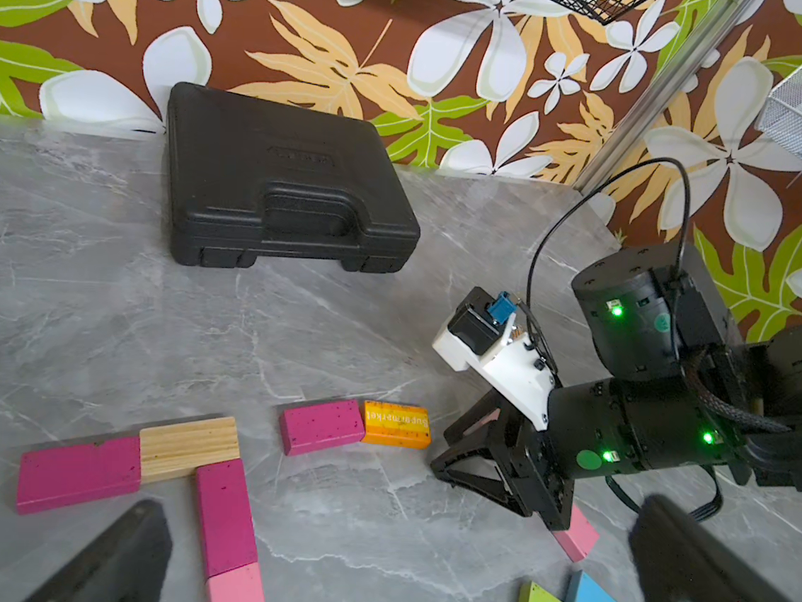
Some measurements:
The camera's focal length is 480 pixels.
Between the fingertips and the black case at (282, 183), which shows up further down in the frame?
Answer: In the frame, the fingertips appear further down.
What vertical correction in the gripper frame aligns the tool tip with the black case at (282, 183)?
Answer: It's 5.3 centimetres down in the gripper's frame.
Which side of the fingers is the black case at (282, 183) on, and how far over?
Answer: 10.7 centimetres to the left, more or less.
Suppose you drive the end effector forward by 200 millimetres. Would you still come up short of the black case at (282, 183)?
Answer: yes
